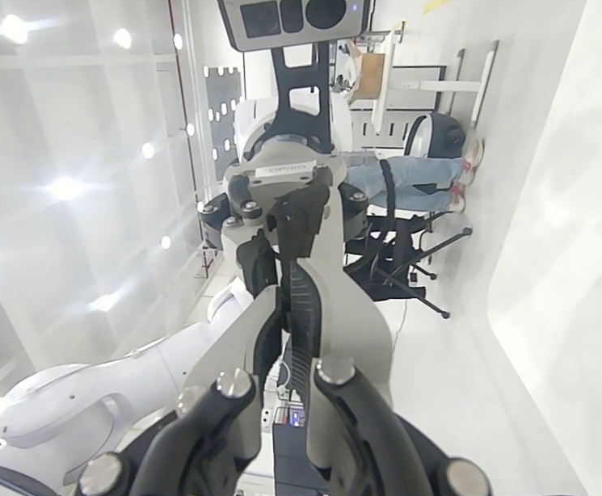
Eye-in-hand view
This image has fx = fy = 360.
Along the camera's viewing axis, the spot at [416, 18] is 4.50 meters out.
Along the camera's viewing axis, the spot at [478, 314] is 2.16 meters out.
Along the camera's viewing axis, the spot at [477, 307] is 2.17 meters out.
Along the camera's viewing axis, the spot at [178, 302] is 6.28 meters out.
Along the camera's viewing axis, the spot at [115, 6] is 5.46 meters out.
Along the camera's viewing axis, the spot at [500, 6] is 2.36 meters out.
